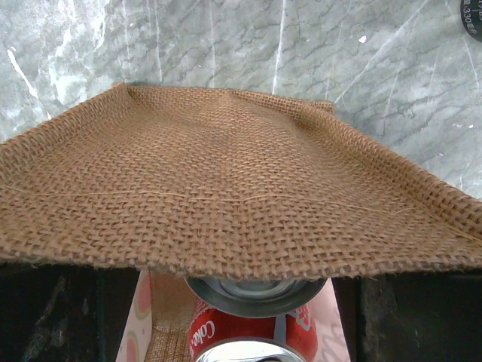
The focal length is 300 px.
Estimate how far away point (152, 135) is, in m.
0.13
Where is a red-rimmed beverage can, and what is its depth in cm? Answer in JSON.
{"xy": [220, 335], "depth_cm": 12.7}
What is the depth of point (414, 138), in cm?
20.0
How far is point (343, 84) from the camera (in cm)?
18.7
